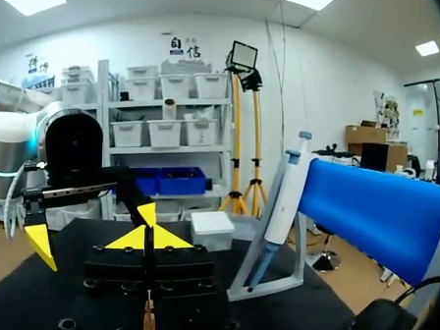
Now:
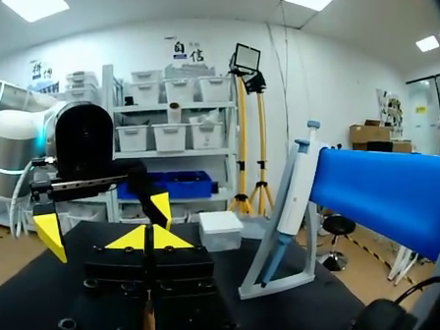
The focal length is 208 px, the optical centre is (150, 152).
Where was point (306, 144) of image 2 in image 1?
[297, 155]
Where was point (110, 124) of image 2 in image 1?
[100, 131]
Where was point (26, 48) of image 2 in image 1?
[21, 42]
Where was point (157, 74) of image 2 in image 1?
[153, 69]
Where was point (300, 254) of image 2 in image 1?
[290, 257]
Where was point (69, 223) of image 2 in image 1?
[63, 218]
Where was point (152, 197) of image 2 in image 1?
[139, 208]
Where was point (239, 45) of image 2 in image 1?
[236, 43]
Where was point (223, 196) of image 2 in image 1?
[217, 193]
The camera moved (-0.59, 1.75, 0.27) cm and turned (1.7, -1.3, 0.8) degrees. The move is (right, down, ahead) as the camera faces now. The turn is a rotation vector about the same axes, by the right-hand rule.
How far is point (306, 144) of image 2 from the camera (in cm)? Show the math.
Match in image 1: (297, 155)
Lens distortion: too large to triangulate
Estimated depth ≈ 19.6 cm
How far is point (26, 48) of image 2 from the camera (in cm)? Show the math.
Match in image 1: (21, 42)
Lens distortion: too large to triangulate
Estimated depth ≈ 252.7 cm
